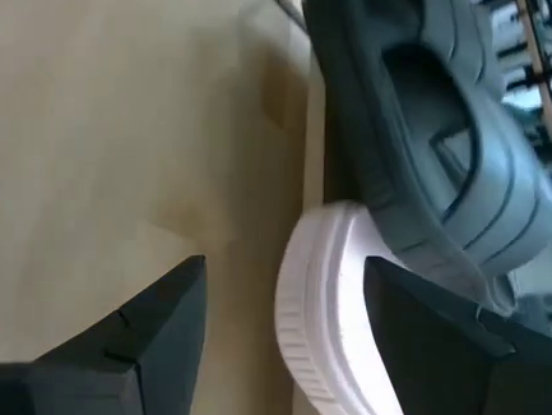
Question: Kindly provide the distance between the shelved pink slide at (x=312, y=319) and the black slide at (x=426, y=141). Measure in inches. Roughly is fine. Number only.
Answer: 4

Question: Which sits in front relative to the camera, the black slide at (x=426, y=141) or the shelved pink slide at (x=312, y=319)?
Answer: shelved pink slide

Question: Depth to the spot at pixel (x=468, y=326), please. Measure in inches. Roughly is fine. Number only.
Answer: 3

Question: Any idea how far the spot at pixel (x=231, y=248) is from the spot at pixel (x=68, y=81) in inches? Roughly is fine. Number only.
Answer: 4

Question: Distance from camera: which is greater, the spot at pixel (x=231, y=248) or the spot at pixel (x=80, y=268)?
Answer: spot at pixel (x=231, y=248)

Question: Measure the straight-line distance from the spot at pixel (x=510, y=402) to the spot at pixel (x=207, y=185). Measure in inches. Roughly is fine. Number only.
Answer: 7

Question: What's the length of the vector from the spot at pixel (x=468, y=326) to the spot at pixel (x=80, y=268) in inches? Roughly is fine. Number only.
Answer: 5

